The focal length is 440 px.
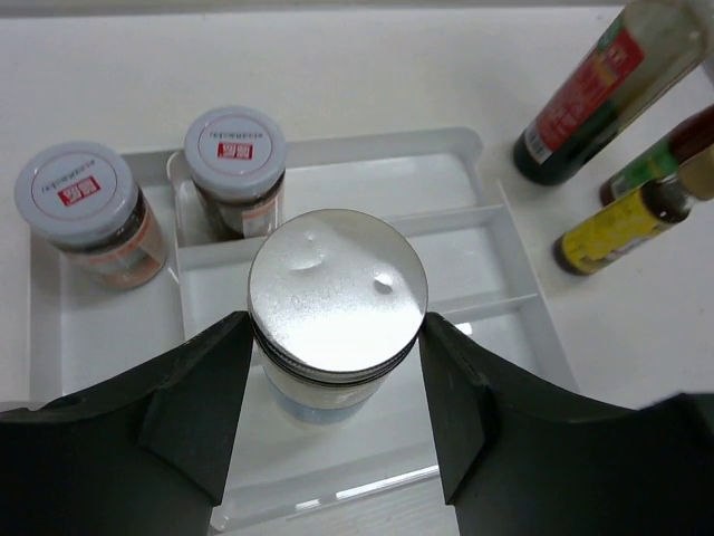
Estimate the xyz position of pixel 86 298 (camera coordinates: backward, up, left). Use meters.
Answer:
(-0.313, -0.018, 0.190)

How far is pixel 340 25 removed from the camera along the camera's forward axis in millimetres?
454

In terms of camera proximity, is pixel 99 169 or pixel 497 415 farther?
pixel 99 169

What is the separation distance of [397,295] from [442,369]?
0.099ft

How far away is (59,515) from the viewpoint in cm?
5.8

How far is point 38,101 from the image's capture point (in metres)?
0.366

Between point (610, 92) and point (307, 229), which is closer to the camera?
point (307, 229)

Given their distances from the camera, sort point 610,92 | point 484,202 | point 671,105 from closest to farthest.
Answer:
point 610,92 → point 484,202 → point 671,105

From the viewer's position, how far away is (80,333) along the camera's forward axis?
0.998ft

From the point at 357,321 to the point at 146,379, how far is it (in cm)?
6.1

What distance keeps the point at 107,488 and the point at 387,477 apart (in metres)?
0.271

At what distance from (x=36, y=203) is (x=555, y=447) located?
27.6cm

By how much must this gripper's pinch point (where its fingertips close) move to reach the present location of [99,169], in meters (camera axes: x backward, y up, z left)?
(-0.099, 0.077, 0.139)

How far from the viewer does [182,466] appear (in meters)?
0.089

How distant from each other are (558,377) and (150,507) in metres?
0.322

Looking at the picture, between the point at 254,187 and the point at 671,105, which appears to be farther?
the point at 671,105

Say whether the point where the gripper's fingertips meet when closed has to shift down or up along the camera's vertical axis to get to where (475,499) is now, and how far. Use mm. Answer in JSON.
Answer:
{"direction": "down", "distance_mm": 27}

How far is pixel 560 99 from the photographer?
1.166ft

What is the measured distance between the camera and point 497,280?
37.3cm

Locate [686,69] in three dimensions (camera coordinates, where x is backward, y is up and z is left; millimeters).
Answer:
(-294, 139, -230)

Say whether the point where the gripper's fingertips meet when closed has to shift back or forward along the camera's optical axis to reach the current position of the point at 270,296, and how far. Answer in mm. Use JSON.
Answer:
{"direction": "back", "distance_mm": 18}

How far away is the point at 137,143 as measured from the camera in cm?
36.7

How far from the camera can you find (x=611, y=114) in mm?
331

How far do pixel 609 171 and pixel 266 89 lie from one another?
13.92 inches

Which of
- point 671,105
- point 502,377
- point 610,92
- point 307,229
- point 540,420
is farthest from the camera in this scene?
point 671,105

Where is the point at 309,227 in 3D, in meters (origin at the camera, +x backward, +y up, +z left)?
(-0.143, 0.015, 0.013)

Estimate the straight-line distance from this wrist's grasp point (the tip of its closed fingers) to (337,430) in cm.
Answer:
18.5
